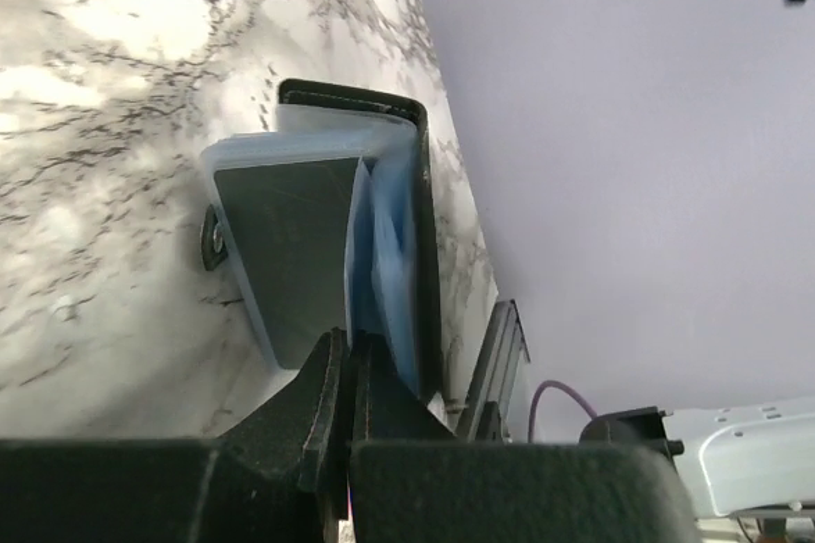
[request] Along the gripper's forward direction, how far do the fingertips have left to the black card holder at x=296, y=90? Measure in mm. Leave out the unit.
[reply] 94
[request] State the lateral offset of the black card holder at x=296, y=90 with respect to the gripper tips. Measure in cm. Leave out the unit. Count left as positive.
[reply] 2.3
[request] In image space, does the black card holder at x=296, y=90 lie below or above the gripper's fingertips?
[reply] above
